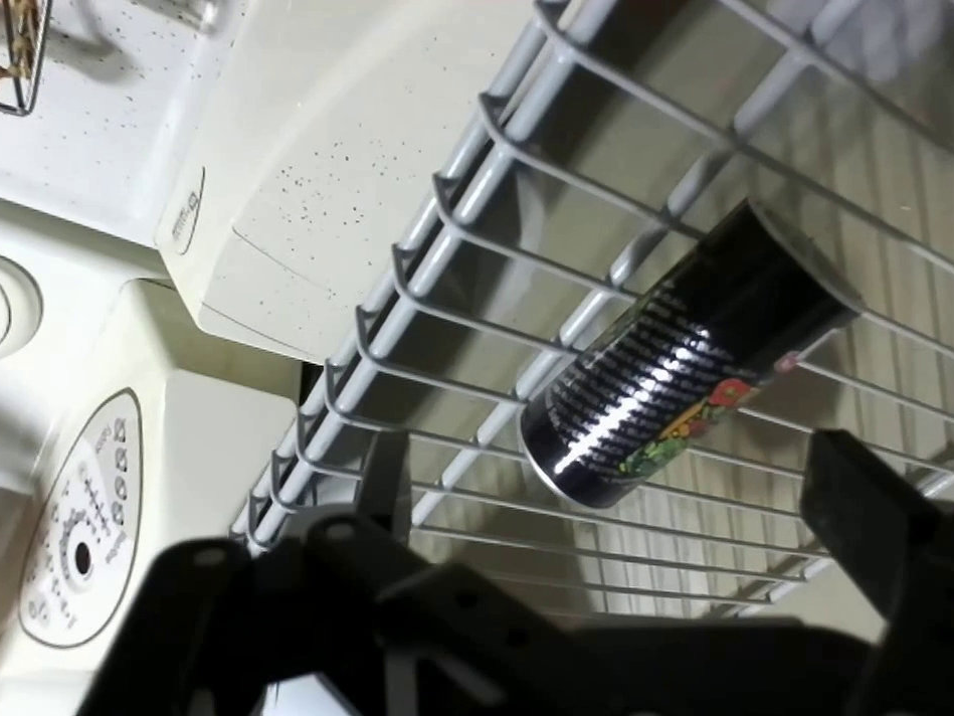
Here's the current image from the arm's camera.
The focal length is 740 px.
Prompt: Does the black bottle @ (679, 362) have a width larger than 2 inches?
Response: no

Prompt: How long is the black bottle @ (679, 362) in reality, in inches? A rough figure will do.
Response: 4

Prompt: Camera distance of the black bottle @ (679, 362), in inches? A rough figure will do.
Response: 7

